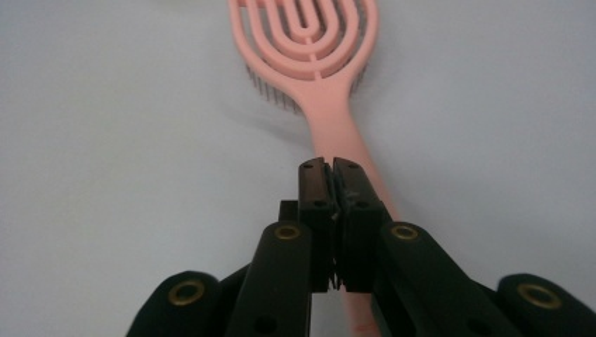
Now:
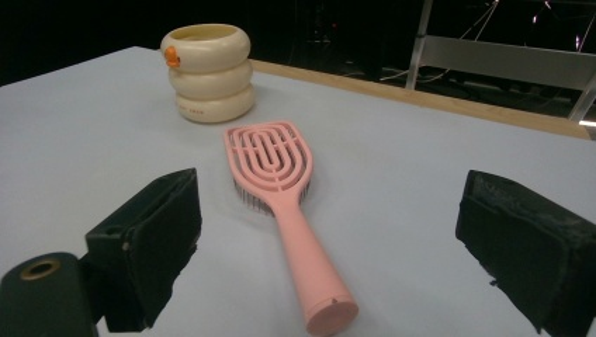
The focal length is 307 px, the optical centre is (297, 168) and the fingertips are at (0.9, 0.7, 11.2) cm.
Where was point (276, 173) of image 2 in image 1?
[312, 45]
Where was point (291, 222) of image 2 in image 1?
[332, 133]
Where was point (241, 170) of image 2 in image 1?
[253, 42]
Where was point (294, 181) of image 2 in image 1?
[343, 61]
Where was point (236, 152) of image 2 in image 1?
[245, 5]
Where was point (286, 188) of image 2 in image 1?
[328, 75]
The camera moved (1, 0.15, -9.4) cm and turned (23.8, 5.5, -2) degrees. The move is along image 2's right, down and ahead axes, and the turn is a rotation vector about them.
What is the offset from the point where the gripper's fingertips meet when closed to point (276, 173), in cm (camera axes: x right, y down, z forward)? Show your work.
Same point in image 1: (312, 45)
Lens distortion: small
Without the rotation = (312, 45) rotated by (-23.8, -5.5, 2) degrees = (284, 179)
Shift in x = 284 - 276 = 8 px, too small to triangulate
Depth by eye ~ 25.7 cm
Right of the camera = (x - centre x) * depth / focal length = (276 - 297) * 25.7 / 307 = -1.8 cm
Down from the camera = (y - centre y) * depth / focal length = (173 - 168) * 25.7 / 307 = 0.4 cm
Offset = (right, down, depth) - fingertips = (-1.8, 0.4, 25.7) - (0.9, 0.7, 11.2) = (-2.7, -0.3, 14.5) cm
Would closing now pinch that exact spot? no
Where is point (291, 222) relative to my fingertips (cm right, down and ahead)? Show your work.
Same point in image 1: (332, 133)
Lens distortion: small
Without the rotation = (332, 133) rotated by (-23.8, -5.5, 2) degrees = (302, 264)
Shift in y = 264 - 222 = 42 px
Pixels from centre = 264 - 168 = 96 px
Depth = (focal length * move down - pixels from centre * move ahead) / shift = (307 * 0.15 - 96 * (-9.4)) / 42 = (46.05 - (-902.4)) / 42 = 948.45 / 42 = 22.6 cm
Right of the camera = (x - centre x) * depth / focal length = (291 - 297) * 22.6 / 307 = -0.4 cm
Down from the camera = (y - centre y) * depth / focal length = (222 - 168) * 22.6 / 307 = 4.0 cm
Offset = (right, down, depth) - fingertips = (-0.4, 4.0, 22.6) - (0.9, 0.7, 11.2) = (-1.3, 3.3, 11.4) cm
Would closing now pinch that exact spot? no
